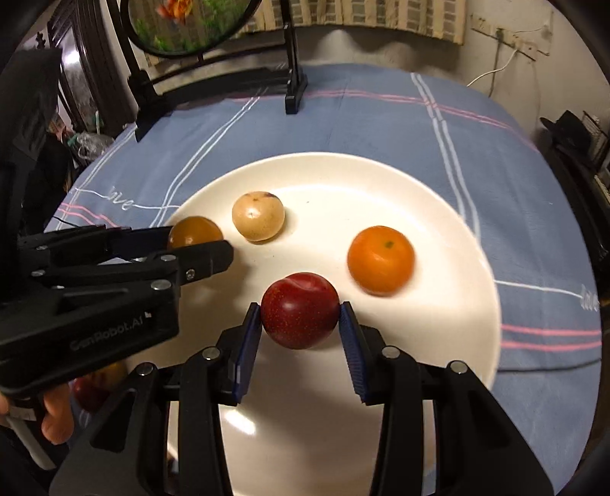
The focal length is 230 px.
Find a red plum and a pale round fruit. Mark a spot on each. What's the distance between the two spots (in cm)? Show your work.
Red plum: at (300, 309), depth: about 10.4 cm
Pale round fruit: at (258, 216), depth: about 16.4 cm
Difference across the image: about 5.9 cm
Depth difference = 16.4 - 10.4 = 6.0 cm
Total distance = sqrt(difference across the image^2 + depth difference^2) = sqrt(5.9^2 + 6.0^2) = 8.4 cm
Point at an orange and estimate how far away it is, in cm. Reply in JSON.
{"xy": [380, 260], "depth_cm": 12.9}
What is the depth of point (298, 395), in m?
0.123
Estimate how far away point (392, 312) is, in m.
0.143
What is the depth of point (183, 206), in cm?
17.6
